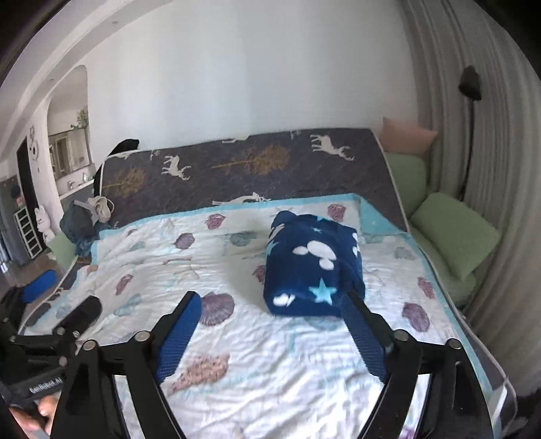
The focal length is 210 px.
Depth of the point at (288, 157) from the viewer? A rough figure will do. Approx. 1062 mm.
Could you check which is nearer to the camera, the point at (99, 176) or the point at (283, 376)? The point at (283, 376).
closest to cam between the point at (128, 252) and the point at (206, 188)? The point at (128, 252).
Can you tell how far the point at (166, 77) is from the camera? A rough figure will do. Approx. 993 mm.
Depth of the point at (207, 87) from the viewer? A rough figure will do. Approx. 1060 mm.
what's the real distance the point at (99, 176) to the point at (283, 376)
A rough figure will do. Approx. 1548 mm.
Estimate how far the point at (207, 87) lies from the point at (288, 157) in the physical scene. A rough figure will do. Approx. 735 mm.
